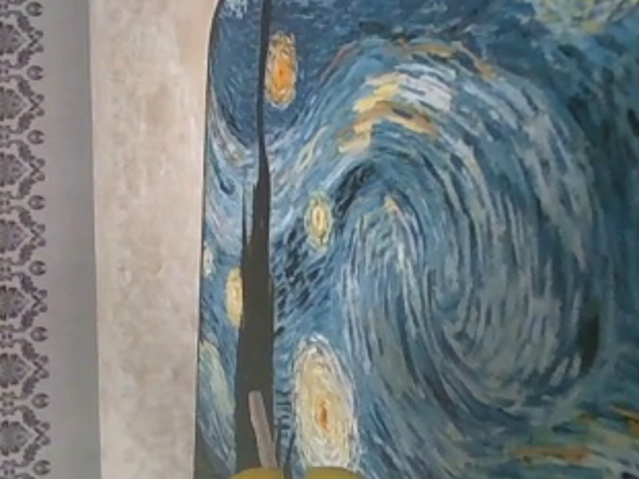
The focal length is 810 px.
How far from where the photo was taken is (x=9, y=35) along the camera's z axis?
72.0 cm

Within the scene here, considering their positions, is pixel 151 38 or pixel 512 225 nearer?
pixel 512 225

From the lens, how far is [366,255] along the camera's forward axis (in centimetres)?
10.5

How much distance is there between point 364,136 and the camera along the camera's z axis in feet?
0.347

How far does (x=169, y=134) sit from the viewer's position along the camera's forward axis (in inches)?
18.46

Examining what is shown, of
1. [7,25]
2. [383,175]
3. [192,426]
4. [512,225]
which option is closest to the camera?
[512,225]

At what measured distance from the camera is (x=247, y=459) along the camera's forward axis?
145 millimetres

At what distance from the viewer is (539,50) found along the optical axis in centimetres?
7.6

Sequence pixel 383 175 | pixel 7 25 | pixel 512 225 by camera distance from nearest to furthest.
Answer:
pixel 512 225
pixel 383 175
pixel 7 25

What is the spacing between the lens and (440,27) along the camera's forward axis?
3.53 inches

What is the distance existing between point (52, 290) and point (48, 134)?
14.3cm

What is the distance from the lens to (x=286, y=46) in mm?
128

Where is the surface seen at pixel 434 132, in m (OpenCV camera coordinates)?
(0.013, -0.012, 0.092)

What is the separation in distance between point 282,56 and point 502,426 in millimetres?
72

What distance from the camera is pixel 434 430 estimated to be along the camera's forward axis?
91 mm

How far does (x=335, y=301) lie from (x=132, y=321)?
47.5 centimetres

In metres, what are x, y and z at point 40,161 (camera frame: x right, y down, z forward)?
(-0.256, -0.072, 0.729)

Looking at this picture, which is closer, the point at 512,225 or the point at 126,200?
the point at 512,225

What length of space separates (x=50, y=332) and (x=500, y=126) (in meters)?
0.704

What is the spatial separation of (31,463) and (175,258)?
362mm

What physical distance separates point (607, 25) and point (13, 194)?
2.349ft

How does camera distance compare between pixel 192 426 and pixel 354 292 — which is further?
pixel 192 426

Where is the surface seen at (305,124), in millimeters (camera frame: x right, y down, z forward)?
(-2, -17, 122)
